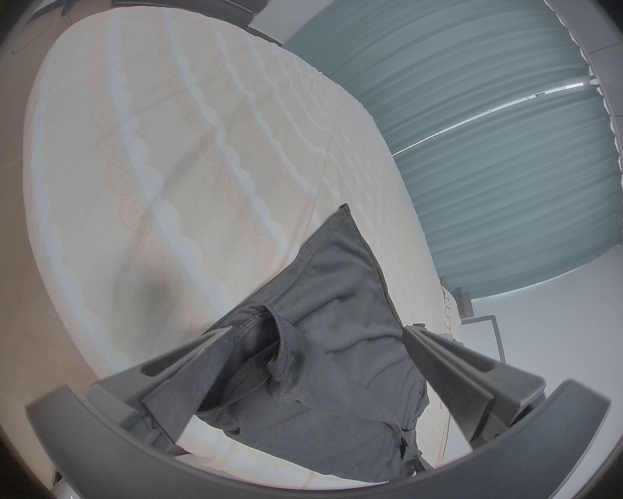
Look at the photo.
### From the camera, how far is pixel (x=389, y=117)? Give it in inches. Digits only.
48.3

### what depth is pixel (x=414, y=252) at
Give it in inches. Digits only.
26.8

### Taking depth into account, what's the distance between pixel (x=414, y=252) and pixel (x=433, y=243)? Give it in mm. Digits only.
1142

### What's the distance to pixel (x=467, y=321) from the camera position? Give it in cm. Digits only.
133.7

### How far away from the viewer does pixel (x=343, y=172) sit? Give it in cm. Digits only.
32.8

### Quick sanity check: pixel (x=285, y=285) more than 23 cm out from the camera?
Nope.

